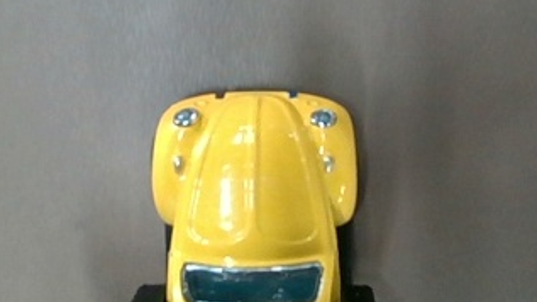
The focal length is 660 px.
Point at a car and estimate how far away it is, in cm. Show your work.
Position in the image: (254, 284)
Opposite edges: (166, 281), (341, 281)
Span in pixels = 341 - 166 = 175 px
Real span ≈ 3.8 cm
Distance from the camera = focal length × real span / span in pixels = 660 × 3.8 / 175 = 14.3 cm
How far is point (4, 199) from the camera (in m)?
0.171
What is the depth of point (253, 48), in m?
0.165
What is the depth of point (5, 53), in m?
0.168
